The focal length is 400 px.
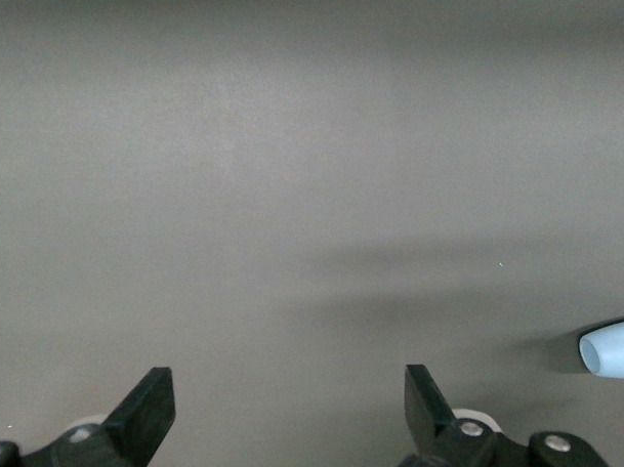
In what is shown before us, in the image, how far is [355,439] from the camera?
0.565 metres

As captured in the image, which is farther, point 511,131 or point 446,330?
point 446,330

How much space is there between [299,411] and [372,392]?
0.107 m

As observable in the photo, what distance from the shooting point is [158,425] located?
0.448 feet

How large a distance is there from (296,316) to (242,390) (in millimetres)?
134

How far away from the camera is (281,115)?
49.5 centimetres

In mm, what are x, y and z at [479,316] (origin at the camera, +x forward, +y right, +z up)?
(535, 228, -114)

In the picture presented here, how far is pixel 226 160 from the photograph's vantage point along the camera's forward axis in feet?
1.651

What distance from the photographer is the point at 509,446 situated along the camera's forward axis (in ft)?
0.341

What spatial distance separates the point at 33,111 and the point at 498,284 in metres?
0.636

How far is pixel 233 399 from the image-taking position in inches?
21.88

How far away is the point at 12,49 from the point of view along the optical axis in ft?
1.585

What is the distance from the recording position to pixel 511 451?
0.102 meters

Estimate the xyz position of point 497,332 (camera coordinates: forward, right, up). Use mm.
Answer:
(539, 255, -136)

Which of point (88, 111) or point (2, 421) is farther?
point (2, 421)

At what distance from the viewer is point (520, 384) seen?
1.805ft

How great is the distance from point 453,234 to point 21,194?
1.841 ft

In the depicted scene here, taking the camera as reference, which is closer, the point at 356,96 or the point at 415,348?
the point at 356,96

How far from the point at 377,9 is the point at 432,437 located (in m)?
0.490

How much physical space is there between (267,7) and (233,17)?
4.3 centimetres

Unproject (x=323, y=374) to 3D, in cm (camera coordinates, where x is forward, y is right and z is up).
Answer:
(54.9, 1.6, -19.7)
